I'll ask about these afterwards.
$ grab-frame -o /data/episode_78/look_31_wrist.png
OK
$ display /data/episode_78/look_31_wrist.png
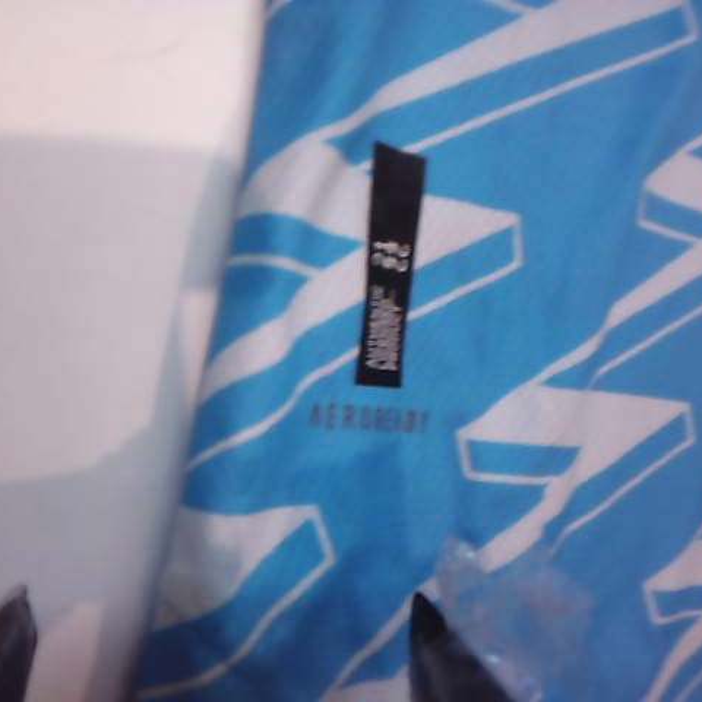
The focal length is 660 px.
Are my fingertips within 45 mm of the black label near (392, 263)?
No
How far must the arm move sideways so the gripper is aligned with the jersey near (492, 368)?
Right 58 mm
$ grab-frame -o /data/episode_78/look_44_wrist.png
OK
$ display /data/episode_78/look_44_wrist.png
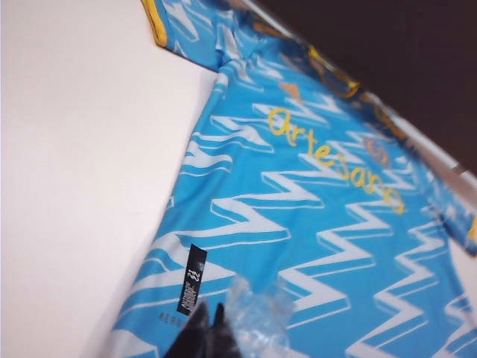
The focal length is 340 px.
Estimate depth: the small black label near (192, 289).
About 248 mm
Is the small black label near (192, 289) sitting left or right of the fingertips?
Left
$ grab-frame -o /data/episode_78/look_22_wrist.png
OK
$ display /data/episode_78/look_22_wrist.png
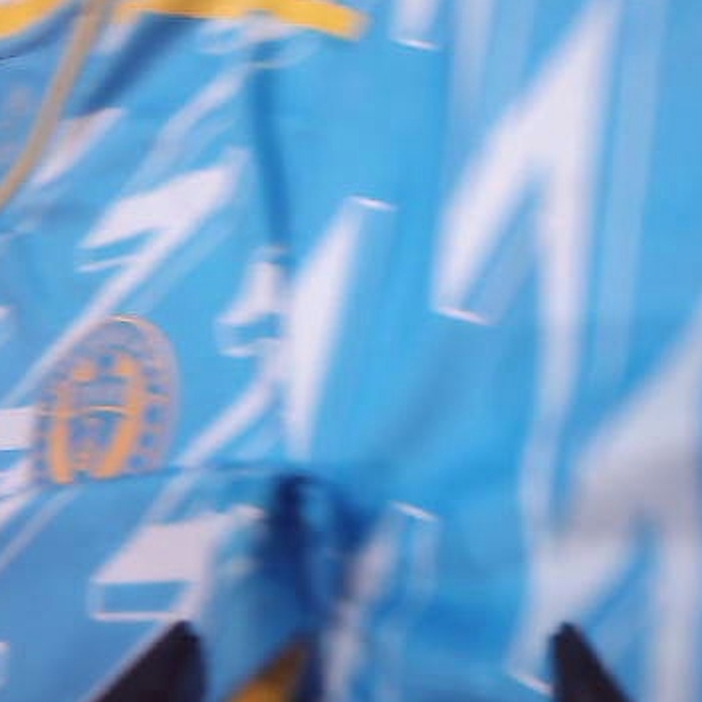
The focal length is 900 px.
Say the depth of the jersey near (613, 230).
About 220 mm
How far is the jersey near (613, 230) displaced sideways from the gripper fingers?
Right 42 mm
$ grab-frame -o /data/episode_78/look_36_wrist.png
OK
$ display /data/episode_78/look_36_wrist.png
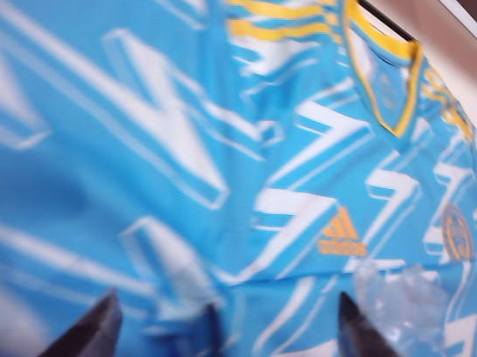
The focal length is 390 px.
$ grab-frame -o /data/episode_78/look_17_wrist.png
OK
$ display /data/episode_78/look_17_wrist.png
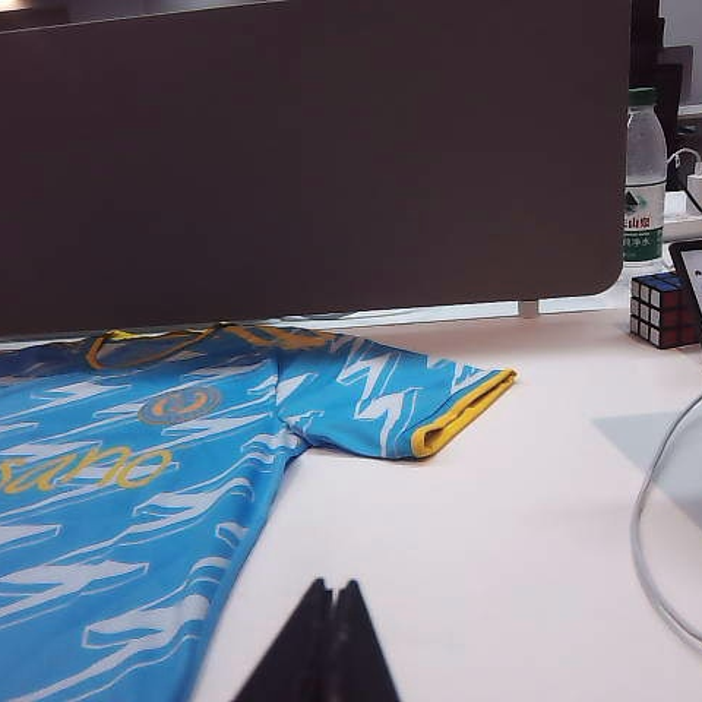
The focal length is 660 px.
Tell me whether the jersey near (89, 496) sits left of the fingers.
Yes
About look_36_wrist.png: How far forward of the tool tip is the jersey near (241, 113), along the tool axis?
About 150 mm
